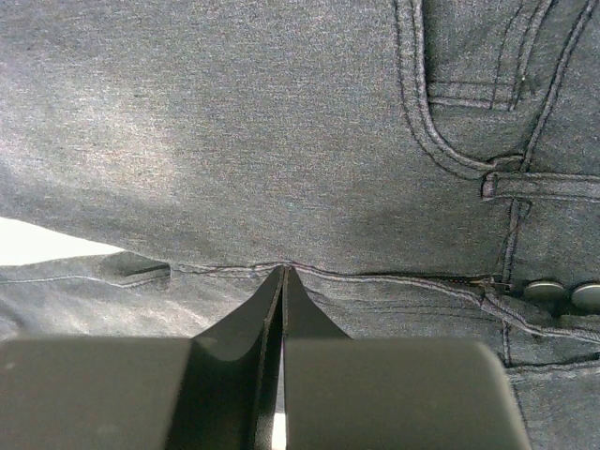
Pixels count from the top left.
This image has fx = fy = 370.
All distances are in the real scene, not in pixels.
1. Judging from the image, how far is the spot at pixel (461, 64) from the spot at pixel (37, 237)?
374 millimetres.
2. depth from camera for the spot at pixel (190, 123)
189 millimetres.
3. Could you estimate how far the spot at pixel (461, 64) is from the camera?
132 millimetres.
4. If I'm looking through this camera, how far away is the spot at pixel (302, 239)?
204 millimetres.
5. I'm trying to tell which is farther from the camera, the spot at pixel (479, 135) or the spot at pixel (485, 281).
The spot at pixel (485, 281).
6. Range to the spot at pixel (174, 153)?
201 millimetres.
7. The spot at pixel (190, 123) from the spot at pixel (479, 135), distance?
136 millimetres.
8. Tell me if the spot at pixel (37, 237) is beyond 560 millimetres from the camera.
No.
